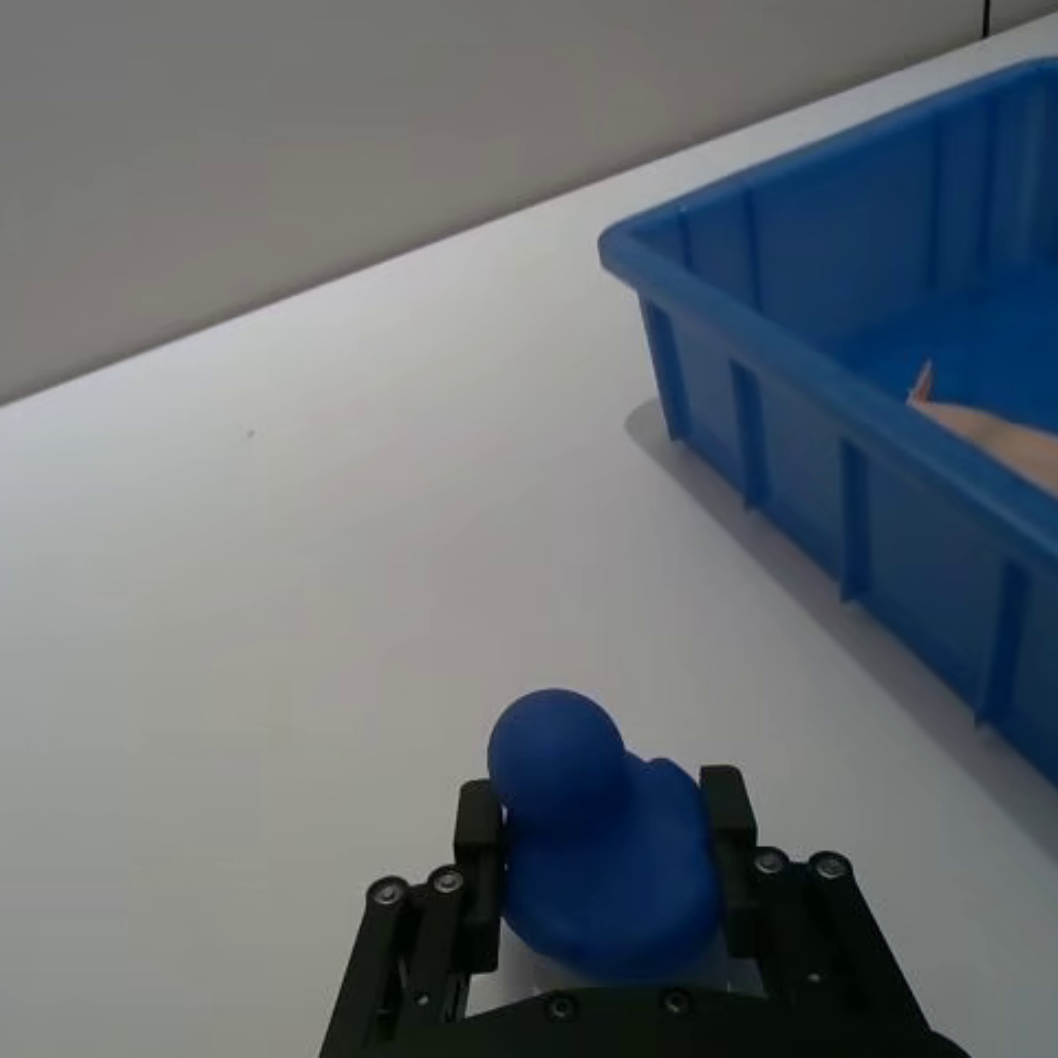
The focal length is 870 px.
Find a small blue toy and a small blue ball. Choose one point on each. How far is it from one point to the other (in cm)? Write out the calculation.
Small blue toy: pixel (611, 882), depth: about 15.2 cm
Small blue ball: pixel (554, 748), depth: about 15.2 cm
Offset in the image plane: about 2.6 cm
Depth offset = 15.2 - 15.2 = 0.0 cm
Straight-line distance = sqrt(offset in the image plane^2 + depth offset^2) = sqrt(2.6^2 + 0.0^2) = 2.6 cm
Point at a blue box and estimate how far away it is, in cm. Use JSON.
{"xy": [1039, 232], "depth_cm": 30.7}
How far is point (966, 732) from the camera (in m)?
0.191
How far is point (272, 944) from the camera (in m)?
0.181
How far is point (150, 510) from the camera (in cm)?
32.1
